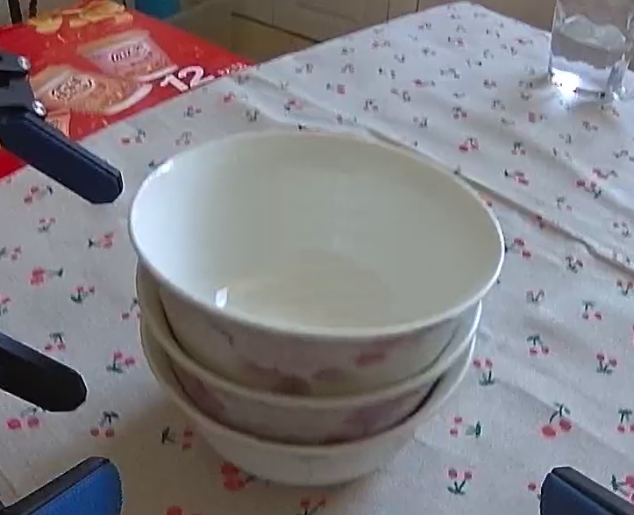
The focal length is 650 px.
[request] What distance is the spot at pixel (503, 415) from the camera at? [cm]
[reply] 25.2
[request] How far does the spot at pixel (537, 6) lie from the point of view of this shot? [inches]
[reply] 48.4
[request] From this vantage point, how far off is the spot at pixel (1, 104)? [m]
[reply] 0.224
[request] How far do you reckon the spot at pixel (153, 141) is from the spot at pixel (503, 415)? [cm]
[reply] 27.3
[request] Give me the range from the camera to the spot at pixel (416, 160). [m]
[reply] 0.230
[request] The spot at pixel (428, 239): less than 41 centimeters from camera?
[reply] Yes.
